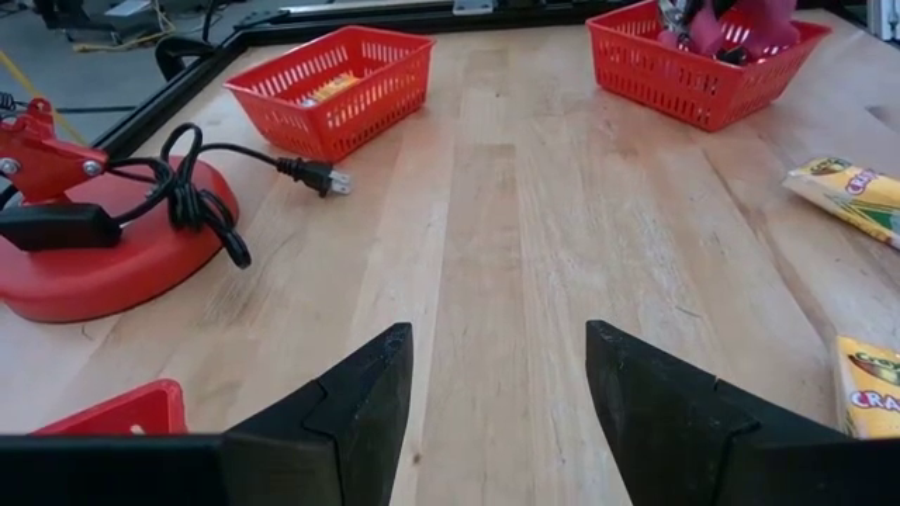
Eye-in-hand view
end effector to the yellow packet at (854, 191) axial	6.5 inches
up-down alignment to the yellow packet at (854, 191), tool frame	up by 0.1 inches
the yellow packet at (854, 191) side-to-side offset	right by 8.8 inches
